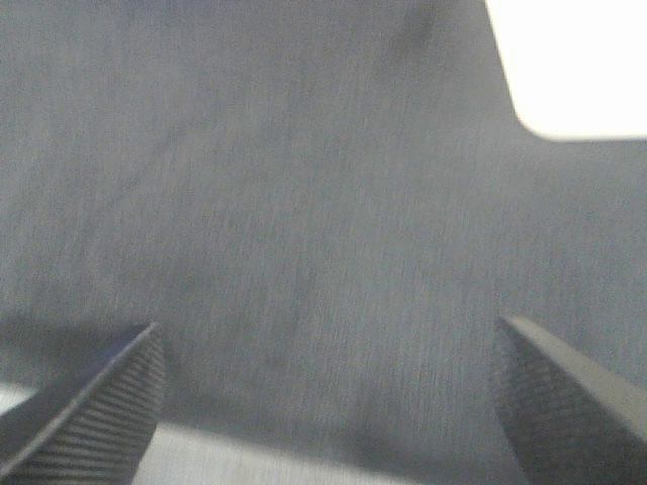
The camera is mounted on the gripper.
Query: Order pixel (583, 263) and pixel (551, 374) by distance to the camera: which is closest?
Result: Pixel (551, 374).
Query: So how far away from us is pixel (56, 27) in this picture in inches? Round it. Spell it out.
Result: Eighteen inches.
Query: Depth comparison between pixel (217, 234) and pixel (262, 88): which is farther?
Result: Pixel (262, 88).
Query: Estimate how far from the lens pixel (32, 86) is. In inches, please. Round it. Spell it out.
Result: Seventeen inches.
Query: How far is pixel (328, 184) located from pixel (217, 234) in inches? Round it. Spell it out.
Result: Four inches.
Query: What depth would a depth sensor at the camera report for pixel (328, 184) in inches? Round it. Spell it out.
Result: Sixteen inches.
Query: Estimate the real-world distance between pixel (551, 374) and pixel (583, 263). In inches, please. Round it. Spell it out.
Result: Twelve inches.
